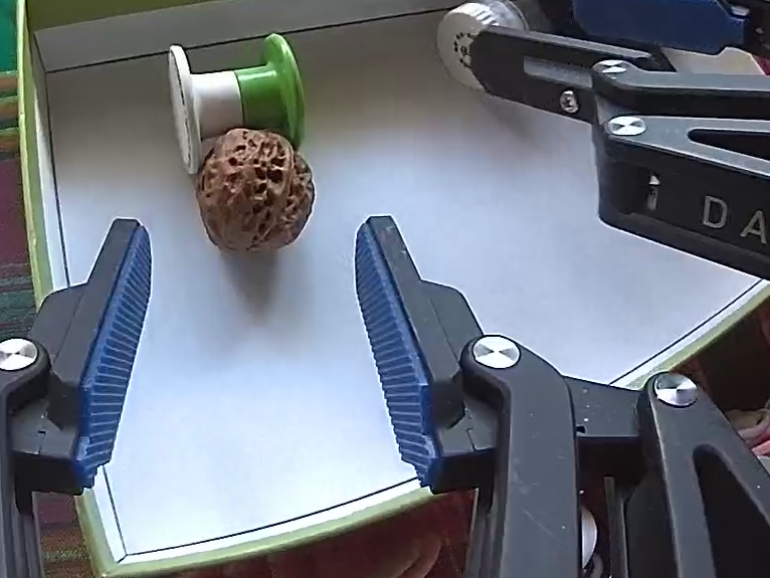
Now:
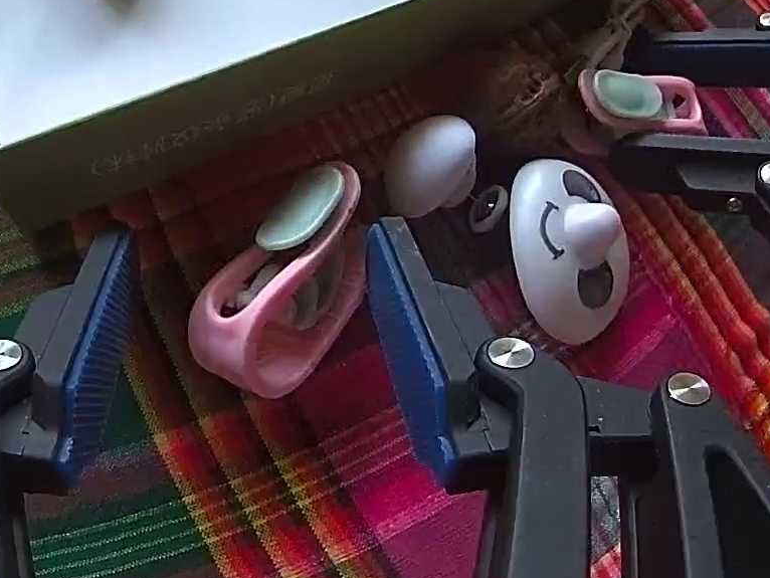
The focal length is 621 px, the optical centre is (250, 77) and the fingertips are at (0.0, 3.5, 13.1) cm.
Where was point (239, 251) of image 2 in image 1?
out of view
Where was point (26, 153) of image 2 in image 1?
[154, 567]
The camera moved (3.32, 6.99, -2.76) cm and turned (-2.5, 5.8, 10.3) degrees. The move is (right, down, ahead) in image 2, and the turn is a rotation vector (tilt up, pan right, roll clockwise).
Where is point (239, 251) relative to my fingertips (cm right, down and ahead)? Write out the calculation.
Same point in image 1: out of view, so can't triangulate
Depth ≈ 13.8 cm
Right of the camera = (x - centre x) · depth / focal length = (239 - 250) · 13.8 / 621 = -0.2 cm
Down from the camera = (y - centre y) · depth / focal length = (251 - 77) · 13.8 / 621 = 3.9 cm
From the fingertips = (right, down, depth) - fingertips = (-0.2, 3.9, 13.8) - (0.0, 3.5, 13.1) = (-0.2, 0.4, 0.7) cm
Would closing now pinch that exact spot? maybe
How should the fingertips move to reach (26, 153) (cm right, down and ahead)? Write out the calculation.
Same point in image 1: (154, 567)
Lens distortion: too large to triangulate
Depth ≈ 11.2 cm
Right of the camera ≈ -4.3 cm
Down from the camera ≈ 1.4 cm
From the fingertips = (right, down, depth) - fingertips = (-4.3, 1.4, 11.2) - (0.0, 3.5, 13.1) = (-4.3, -2.1, -1.9) cm
Would closing now pinch that exact spot? no
